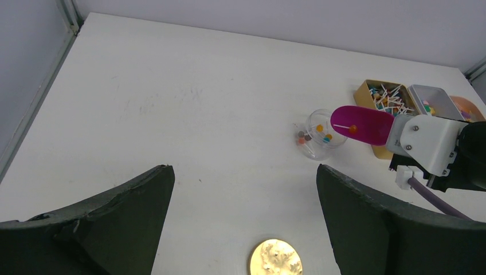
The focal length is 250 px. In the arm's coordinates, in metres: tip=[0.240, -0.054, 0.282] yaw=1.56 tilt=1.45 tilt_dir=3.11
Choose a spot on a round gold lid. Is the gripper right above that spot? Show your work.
Round gold lid: at (274, 258)
Going straight down, the gripper lands at: (208, 247)
Error right in the image ≈ 0.099 m
Error up in the image ≈ -0.012 m
Image right, in the arm's axes = (cos(yaw), sin(yaw)) = (cos(1.56), sin(1.56)) = (0.011, 1.000)
Image up, in the arm's axes = (-sin(yaw), cos(yaw)) = (-1.000, 0.011)
Move = error right × image right + error up × image up = 0.099 × (0.011, 1.000) + (-0.012) × (-1.000, 0.011) = (0.013, 0.099) m
Target = tip + move = (0.240, -0.054) + (0.013, 0.099) = (0.253, 0.045) m
Distance to move = √(0.013² + 0.099²) = 0.100 m
Lined up (within 0.02 m)? 0.100 ≥ 0.02, so no
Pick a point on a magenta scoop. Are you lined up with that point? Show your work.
Magenta scoop: at (363, 123)
Going straight down, the gripper lands at: (208, 247)
Error right in the image ≈ 0.240 m
Error up in the image ≈ 0.191 m
Image right, in the arm's axes = (cos(yaw), sin(yaw)) = (cos(1.56), sin(1.56)) = (0.011, 1.000)
Image up, in the arm's axes = (-sin(yaw), cos(yaw)) = (-1.000, 0.011)
Move = error right × image right + error up × image up = 0.240 × (0.011, 1.000) + 0.191 × (-1.000, 0.011) = (-0.188, 0.242) m
Target = tip + move = (0.240, -0.054) + (-0.188, 0.242) = (0.052, 0.188) m
Distance to move = √((-0.188)² + 0.242²) = 0.306 m
Lined up (within 0.02 m)? 0.306 ≥ 0.02, so no
